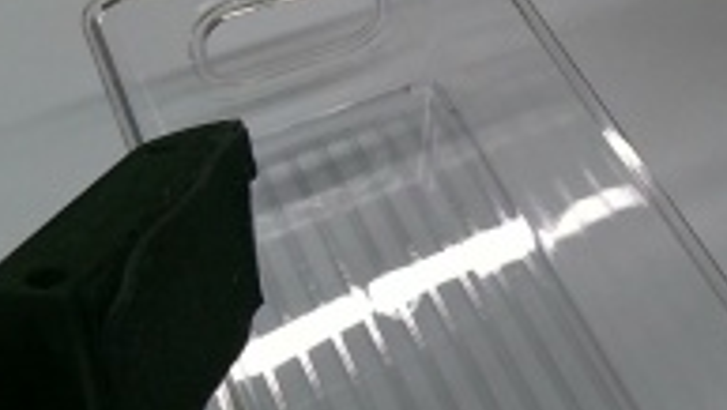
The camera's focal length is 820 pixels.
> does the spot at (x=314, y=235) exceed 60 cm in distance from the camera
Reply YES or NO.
NO
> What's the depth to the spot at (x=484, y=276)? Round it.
24 cm
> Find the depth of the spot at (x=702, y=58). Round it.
28 cm
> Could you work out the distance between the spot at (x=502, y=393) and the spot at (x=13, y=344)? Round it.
17 cm
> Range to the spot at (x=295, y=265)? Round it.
25 cm
